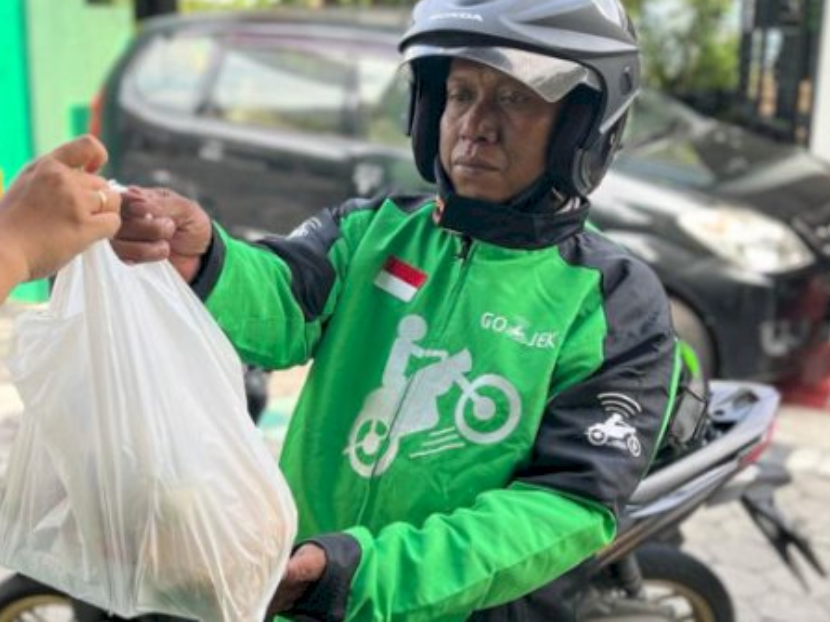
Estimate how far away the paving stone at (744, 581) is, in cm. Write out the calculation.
Endpoints: (713, 570), (767, 574)
Actual size ≈ 16.5 cm
Size in pixels = √((767 − 713)² + (574 − 570)²) = 54 px
Focal length ≈ 1170 px
Depth = focal length × actual size / size in pixels = 1170 × 16.5 / 54 = 357.5 cm
